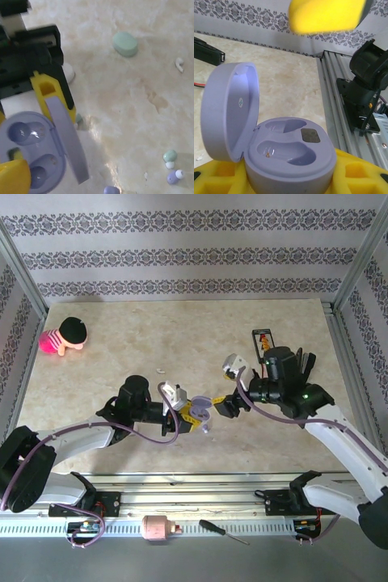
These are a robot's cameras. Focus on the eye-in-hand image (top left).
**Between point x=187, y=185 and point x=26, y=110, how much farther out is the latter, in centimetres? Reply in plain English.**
Behind point x=187, y=185, at a greater camera distance, sits point x=26, y=110, by 11.2cm.

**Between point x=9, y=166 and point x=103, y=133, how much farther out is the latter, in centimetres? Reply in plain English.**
Behind point x=9, y=166, at a greater camera distance, sits point x=103, y=133, by 25.7cm.

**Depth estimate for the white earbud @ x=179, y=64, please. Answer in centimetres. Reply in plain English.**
The camera's distance to the white earbud @ x=179, y=64 comes out to 39.0cm.

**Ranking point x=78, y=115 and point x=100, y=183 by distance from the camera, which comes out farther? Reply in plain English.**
Comparing point x=100, y=183 and point x=78, y=115, the more distant object is point x=78, y=115.

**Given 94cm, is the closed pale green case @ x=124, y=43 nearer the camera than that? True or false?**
True.

